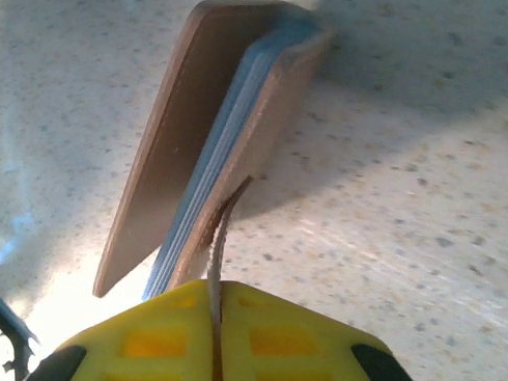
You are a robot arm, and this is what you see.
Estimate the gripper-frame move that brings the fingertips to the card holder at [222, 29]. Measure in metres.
Right 0.001 m, then up 0.055 m, then forward 0.034 m.
